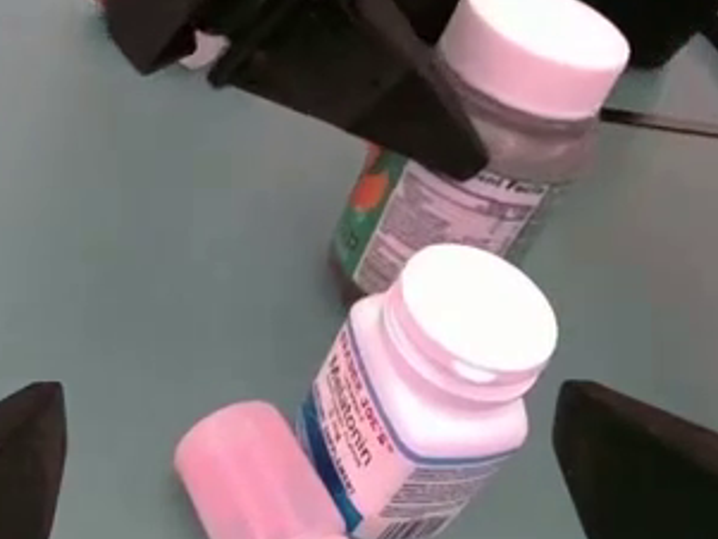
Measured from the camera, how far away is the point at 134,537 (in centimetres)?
20.3

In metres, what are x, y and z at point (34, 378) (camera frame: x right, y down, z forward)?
(-0.099, 0.033, 0.224)

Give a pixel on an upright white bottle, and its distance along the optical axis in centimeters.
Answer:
(437, 406), 18.2 centimeters

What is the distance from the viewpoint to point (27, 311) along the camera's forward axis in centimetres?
23.9

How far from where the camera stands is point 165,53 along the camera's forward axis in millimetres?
190

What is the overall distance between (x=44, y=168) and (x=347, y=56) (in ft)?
0.464

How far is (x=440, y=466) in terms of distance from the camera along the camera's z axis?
0.189 meters

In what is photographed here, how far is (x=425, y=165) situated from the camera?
0.738ft

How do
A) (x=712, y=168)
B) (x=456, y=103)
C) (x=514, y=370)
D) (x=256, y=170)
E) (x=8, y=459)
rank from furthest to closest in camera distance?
(x=712, y=168)
(x=256, y=170)
(x=456, y=103)
(x=514, y=370)
(x=8, y=459)

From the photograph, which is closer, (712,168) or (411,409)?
(411,409)

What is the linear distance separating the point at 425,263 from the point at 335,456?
5.8 centimetres

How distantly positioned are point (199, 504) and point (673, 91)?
412mm

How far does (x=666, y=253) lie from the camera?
14.93 inches

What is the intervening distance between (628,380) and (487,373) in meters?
0.156

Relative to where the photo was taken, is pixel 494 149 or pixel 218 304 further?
pixel 218 304

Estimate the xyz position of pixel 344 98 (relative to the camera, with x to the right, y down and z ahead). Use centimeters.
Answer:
(-0.5, -4.7, 21.6)

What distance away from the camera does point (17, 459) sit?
0.270ft

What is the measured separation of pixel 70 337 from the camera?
238 mm
